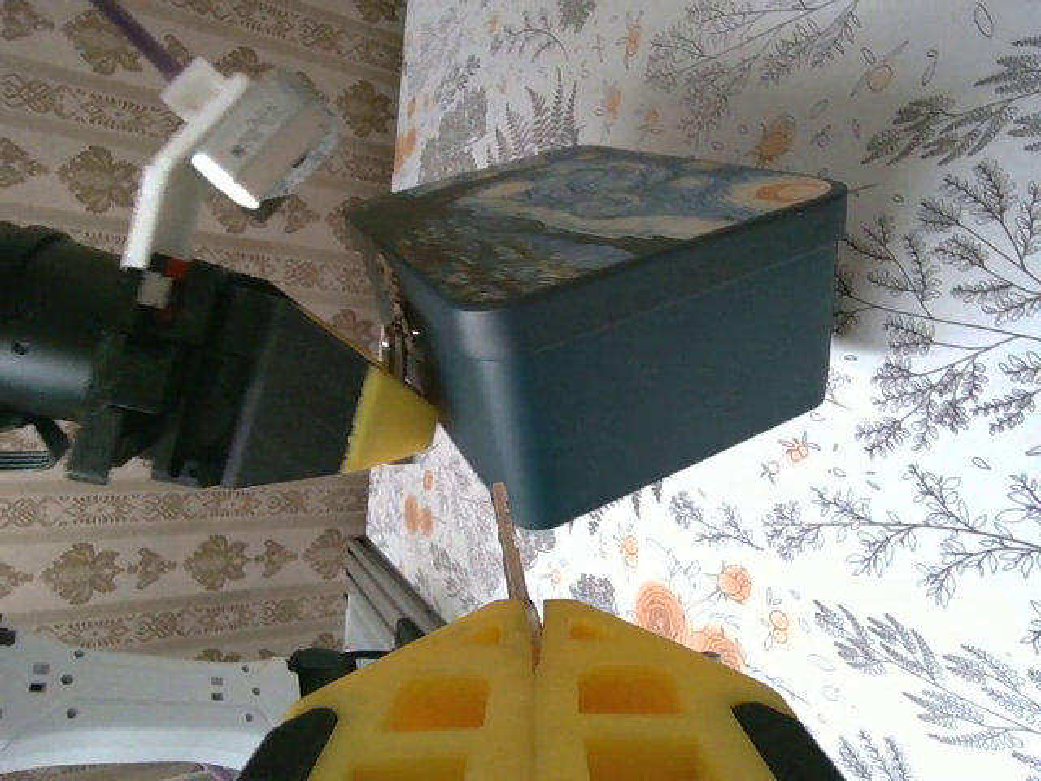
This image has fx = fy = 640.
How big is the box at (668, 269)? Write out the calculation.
Real size ~ 13.3 cm
Edges: (433, 376), (845, 189)
Size in pixels = sqrt((845 - 433)**2 + (376 - 189)**2) = 452 px
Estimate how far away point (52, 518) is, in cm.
66.3
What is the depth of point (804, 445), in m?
0.26
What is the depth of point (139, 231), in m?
0.18
